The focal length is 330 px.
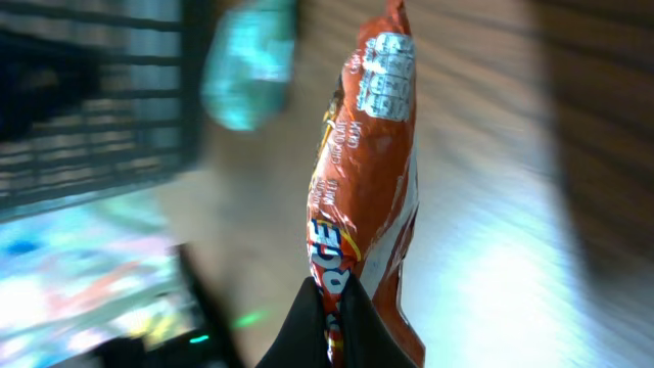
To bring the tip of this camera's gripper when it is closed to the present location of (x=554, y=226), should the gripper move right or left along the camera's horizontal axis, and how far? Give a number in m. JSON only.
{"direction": "right", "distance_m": 0.094}

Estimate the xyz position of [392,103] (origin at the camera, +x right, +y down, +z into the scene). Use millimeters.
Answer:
(17, -20, 82)

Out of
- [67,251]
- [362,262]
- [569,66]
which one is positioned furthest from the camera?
[67,251]

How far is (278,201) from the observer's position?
311mm

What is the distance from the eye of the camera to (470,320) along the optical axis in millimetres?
169

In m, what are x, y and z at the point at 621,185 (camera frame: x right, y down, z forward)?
(0.105, 0.001, 0.116)

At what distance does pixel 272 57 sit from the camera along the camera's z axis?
0.24 meters

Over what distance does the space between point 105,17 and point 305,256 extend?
0.29 metres

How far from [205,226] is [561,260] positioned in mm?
454

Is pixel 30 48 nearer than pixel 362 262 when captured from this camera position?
No

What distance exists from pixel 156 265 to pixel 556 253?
1.16 metres

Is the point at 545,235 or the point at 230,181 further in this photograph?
the point at 230,181

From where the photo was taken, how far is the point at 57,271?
895mm

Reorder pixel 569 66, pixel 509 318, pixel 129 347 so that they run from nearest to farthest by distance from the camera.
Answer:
1. pixel 569 66
2. pixel 509 318
3. pixel 129 347

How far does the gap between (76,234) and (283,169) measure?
0.86 metres

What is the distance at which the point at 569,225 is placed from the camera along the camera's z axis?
0.425 ft

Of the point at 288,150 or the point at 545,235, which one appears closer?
the point at 545,235

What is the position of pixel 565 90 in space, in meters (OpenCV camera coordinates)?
(0.092, -0.035, 0.125)

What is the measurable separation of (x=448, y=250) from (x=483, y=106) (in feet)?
0.25

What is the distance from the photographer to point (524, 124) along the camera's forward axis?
13.8cm

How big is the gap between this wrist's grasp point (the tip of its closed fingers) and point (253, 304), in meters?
0.33

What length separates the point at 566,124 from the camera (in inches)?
4.96

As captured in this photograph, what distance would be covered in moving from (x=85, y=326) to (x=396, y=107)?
1.32 m

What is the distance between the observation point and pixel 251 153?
1.118 feet

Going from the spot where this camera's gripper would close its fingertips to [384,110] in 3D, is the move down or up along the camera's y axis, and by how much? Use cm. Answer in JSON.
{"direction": "up", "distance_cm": 5.3}

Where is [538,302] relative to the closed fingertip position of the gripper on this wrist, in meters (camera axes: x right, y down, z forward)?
(0.093, 0.017, 0.047)

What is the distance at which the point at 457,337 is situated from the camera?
17.6 cm
